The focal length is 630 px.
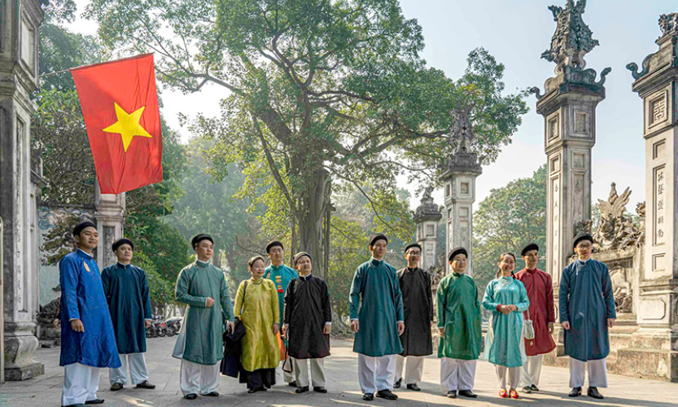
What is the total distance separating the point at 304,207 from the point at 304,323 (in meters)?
13.2

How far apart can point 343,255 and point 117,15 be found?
1246 centimetres

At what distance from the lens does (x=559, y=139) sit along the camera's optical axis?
10.7 m

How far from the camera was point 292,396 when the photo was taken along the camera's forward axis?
630 centimetres

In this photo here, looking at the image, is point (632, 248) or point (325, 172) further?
point (325, 172)

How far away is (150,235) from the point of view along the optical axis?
22281 millimetres

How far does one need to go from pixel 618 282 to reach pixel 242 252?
29127 mm

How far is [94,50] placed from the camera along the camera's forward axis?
2928cm

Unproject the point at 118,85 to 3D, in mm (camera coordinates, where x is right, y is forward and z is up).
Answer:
(-2809, 8023, 1508)

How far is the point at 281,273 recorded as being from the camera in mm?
7754

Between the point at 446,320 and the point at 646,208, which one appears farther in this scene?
the point at 646,208

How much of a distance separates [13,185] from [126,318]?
83.7 inches

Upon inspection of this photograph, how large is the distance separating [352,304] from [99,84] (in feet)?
13.8

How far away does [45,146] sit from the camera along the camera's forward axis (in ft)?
52.2

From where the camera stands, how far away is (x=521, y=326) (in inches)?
257

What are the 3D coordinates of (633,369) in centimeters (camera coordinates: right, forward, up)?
(381, 816, -215)

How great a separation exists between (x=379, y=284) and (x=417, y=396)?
3.92 feet

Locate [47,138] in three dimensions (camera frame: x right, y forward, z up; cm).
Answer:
(-738, 1595, 164)

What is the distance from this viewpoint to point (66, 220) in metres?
14.4

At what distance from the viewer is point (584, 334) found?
658cm

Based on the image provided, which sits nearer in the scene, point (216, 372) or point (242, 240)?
point (216, 372)

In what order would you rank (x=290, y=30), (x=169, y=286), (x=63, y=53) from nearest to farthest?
1. (x=290, y=30)
2. (x=169, y=286)
3. (x=63, y=53)

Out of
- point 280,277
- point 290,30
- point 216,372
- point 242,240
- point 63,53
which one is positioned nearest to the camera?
point 216,372
